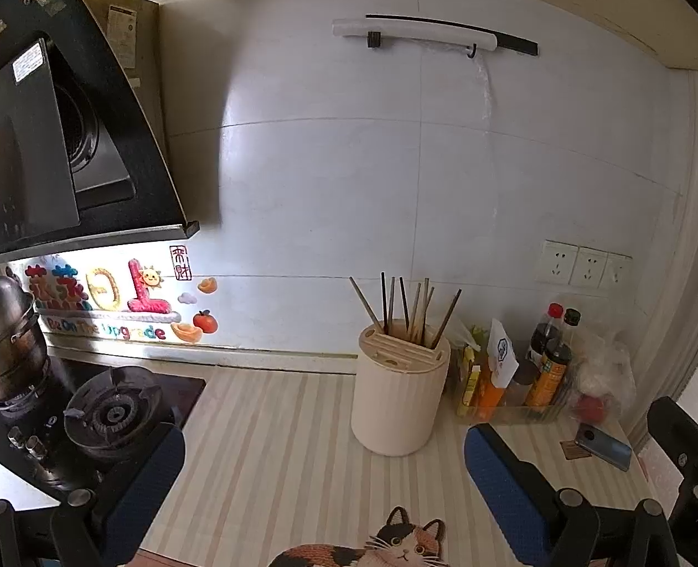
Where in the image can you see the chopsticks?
(406, 304)

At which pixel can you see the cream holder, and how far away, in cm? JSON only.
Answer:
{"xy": [400, 393], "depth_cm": 45.6}

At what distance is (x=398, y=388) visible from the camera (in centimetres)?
45.3

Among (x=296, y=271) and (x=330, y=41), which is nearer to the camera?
(x=330, y=41)

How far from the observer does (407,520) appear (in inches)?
16.19

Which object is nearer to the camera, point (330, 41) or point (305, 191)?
point (330, 41)

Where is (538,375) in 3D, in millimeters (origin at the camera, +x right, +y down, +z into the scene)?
(367, 164, 562)

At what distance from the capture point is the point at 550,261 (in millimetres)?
574

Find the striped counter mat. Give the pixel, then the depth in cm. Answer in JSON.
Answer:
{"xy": [276, 448], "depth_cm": 53.0}

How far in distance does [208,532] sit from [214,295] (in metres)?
0.454

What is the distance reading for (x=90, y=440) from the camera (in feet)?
1.446

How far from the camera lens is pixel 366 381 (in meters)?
0.482

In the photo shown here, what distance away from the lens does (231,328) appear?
2.278ft

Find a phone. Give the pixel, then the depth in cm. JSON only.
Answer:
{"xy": [603, 448], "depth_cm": 48.8}

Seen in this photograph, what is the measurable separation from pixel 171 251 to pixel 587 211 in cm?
81.3

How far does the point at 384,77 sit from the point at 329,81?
0.084m

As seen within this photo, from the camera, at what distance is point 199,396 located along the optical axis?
0.631 m

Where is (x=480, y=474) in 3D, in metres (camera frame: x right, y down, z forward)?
(0.046, 0.062, 0.095)

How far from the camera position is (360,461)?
513 mm

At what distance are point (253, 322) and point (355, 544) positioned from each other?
470mm
